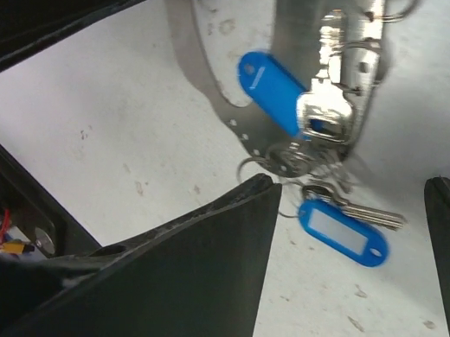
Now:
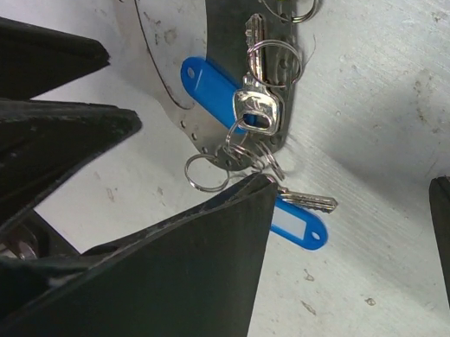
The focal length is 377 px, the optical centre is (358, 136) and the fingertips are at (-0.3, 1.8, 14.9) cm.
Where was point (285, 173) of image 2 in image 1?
[351, 185]
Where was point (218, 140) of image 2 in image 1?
[272, 143]
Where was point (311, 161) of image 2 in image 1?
[382, 174]
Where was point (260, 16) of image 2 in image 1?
[341, 13]
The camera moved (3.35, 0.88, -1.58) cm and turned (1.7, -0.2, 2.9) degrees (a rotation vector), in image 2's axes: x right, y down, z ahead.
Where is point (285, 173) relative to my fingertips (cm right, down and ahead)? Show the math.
Match in image 1: (351, 185)
Lens distortion: small
With the camera's turn undone = (351, 185) rotated by (-1.7, 0.2, -2.9) degrees = (355, 197)
Shift in x = 355 − 285 = 70 px
Pixels from centre = 355 − 358 = -3 px
Depth = (focal length × move right − pixels from centre × move ahead) ÷ shift = (377 × 3.35 − (-3) × (-1.58)) ÷ 70 = (1262.95 − 4.74) ÷ 70 = 1258.21 ÷ 70 = 18.0 cm
Right of the camera = (x − centre x) × depth ÷ focal length = (285 − 358) × 18.0 ÷ 377 = -3.5 cm
Down from the camera = (y − centre y) × depth ÷ focal length = (173 − 136) × 18.0 ÷ 377 = 1.8 cm
Offset = (right, down, depth) − fingertips = (-3.5, 1.8, 18.0) − (-0.3, 1.8, 14.9) = (-3.2, 0.0, 3.1) cm
Between the fingers? no
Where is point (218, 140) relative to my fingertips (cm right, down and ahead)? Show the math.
Match in image 1: (272, 143)
Lens distortion: small
With the camera's turn undone = (272, 143) rotated by (-1.7, 0.2, -2.9) degrees = (274, 158)
Shift in x = 274 − 218 = 56 px
Pixels from centre = 274 − 358 = -84 px
Depth = (focal length × move right − pixels from centre × move ahead) ÷ shift = (377 × 3.35 − (-84) × (-1.58)) ÷ 56 = (1262.95 − 132.72) ÷ 56 = 1130.23 ÷ 56 = 20.2 cm
Right of the camera = (x − centre x) × depth ÷ focal length = (218 − 358) × 20.2 ÷ 377 = -7.5 cm
Down from the camera = (y − centre y) × depth ÷ focal length = (140 − 136) × 20.2 ÷ 377 = 0.2 cm
Offset = (right, down, depth) − fingertips = (-7.5, 0.2, 20.2) − (-0.3, 1.8, 14.9) = (-7.2, -1.6, 5.3) cm
Between the fingers? no
